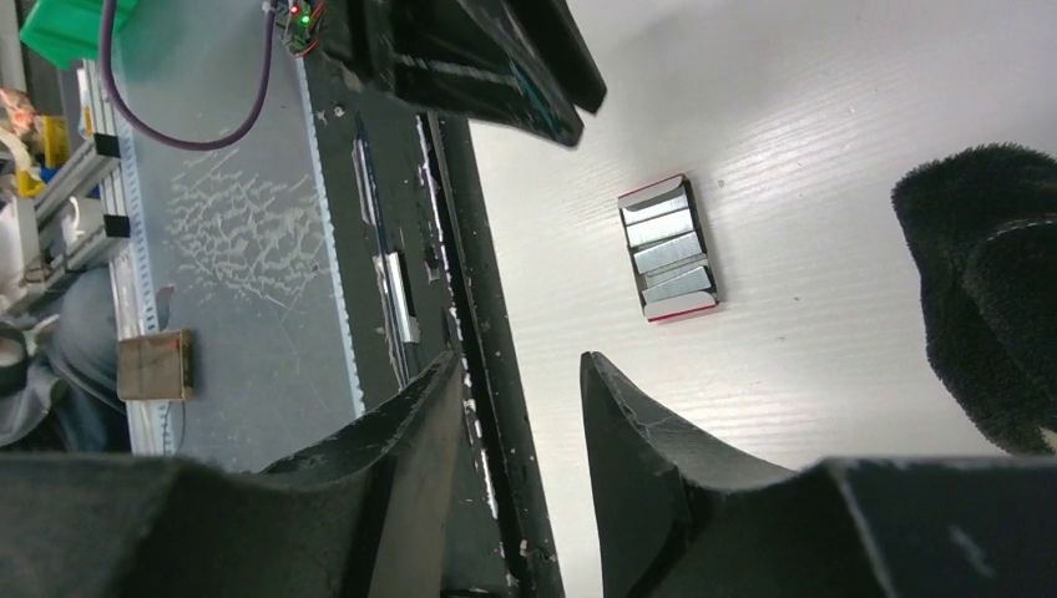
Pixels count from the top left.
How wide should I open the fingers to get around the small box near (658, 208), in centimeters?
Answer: 4.0 centimeters.
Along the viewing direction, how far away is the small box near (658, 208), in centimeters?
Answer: 29.2 centimeters.
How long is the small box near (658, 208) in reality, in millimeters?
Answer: 72 millimeters.
